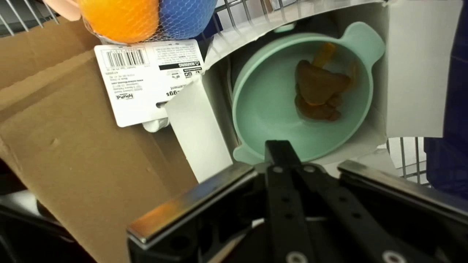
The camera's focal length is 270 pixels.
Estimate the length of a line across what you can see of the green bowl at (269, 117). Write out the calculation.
True size ≈ 11.5 cm
Edges: (232, 96), (373, 90)
Size in the image = √((373 − 232)² + (96 − 90)²) = 141 px
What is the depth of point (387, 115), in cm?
22.7
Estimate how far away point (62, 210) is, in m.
0.182
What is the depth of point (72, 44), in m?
0.228
